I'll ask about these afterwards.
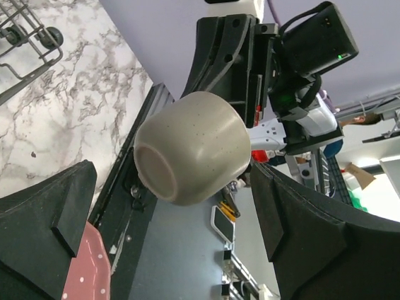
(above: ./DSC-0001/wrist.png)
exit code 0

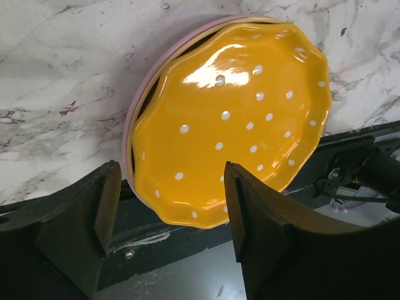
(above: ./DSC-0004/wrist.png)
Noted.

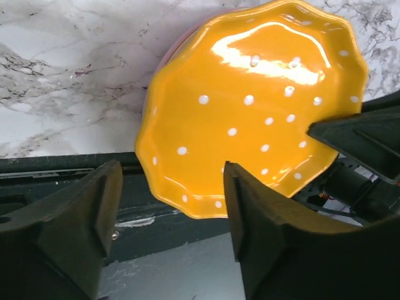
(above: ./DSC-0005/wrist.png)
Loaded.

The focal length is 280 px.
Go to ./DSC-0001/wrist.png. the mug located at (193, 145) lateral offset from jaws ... 1.1 cm right
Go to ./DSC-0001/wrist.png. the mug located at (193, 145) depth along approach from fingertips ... 0.9 cm
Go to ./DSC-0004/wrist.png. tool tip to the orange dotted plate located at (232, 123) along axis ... 8.1 cm
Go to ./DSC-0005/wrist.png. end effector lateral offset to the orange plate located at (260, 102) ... 6.9 cm right
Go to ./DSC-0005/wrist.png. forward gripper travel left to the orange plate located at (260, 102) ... 8.4 cm
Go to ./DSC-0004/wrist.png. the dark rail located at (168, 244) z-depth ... 33.3 cm
